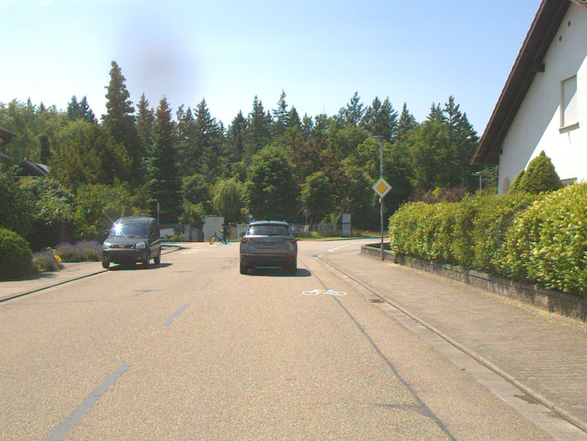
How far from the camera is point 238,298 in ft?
49.1

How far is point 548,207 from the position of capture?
1195 cm

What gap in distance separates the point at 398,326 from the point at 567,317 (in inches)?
106

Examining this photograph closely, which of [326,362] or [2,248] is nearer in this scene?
[326,362]

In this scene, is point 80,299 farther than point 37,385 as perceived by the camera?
Yes

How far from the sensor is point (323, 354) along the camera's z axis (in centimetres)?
858

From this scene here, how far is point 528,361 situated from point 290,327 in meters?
3.83

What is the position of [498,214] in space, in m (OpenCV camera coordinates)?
(4.09, -0.11, 14.48)

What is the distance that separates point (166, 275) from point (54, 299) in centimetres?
702

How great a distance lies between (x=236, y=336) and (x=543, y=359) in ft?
13.0

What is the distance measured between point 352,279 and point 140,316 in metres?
9.63

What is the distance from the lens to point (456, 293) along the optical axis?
15427 mm

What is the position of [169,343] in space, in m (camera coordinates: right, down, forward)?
(-1.59, 1.50, 9.22)

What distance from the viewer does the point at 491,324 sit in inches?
428

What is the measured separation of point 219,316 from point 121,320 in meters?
1.59

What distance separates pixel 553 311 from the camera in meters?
12.0

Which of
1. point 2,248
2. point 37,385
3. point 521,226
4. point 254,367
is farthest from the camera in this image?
point 2,248

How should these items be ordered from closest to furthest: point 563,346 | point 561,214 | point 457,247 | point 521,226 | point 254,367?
point 254,367
point 563,346
point 561,214
point 521,226
point 457,247

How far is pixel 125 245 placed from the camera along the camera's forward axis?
83.4ft

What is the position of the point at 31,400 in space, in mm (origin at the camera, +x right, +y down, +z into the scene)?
(-2306, 1507, 6340)

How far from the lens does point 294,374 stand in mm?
7473

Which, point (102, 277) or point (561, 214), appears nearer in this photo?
point (561, 214)

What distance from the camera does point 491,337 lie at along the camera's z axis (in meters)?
9.69
